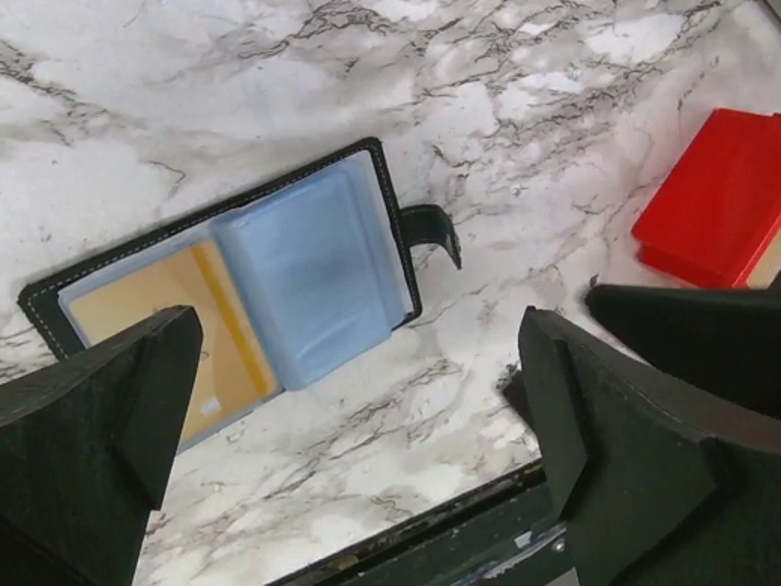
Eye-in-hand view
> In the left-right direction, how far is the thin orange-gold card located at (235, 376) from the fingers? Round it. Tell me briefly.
Probably 6 centimetres left.
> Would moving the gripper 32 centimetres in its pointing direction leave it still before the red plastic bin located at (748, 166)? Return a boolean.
False
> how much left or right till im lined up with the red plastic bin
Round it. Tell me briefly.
From here, 22 centimetres right.
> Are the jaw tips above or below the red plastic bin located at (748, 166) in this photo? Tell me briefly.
The jaw tips appear below the red plastic bin located at (748, 166) in the photo.
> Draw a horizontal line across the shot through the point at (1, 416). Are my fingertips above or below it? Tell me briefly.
The fingertips appear above the point at (1, 416) in the shot.
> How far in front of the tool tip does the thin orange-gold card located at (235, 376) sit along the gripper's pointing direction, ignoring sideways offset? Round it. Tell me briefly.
5 centimetres or so.
